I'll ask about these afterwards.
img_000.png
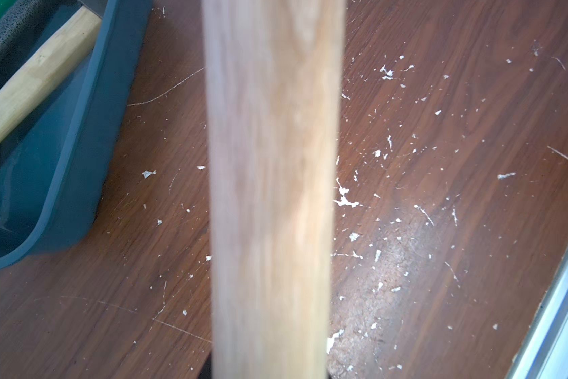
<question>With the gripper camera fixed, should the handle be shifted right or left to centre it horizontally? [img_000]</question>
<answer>right</answer>
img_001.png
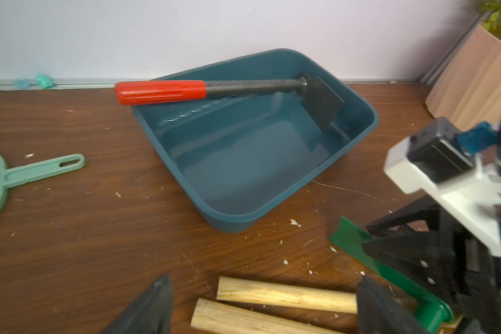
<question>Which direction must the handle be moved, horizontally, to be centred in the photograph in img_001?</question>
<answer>right</answer>
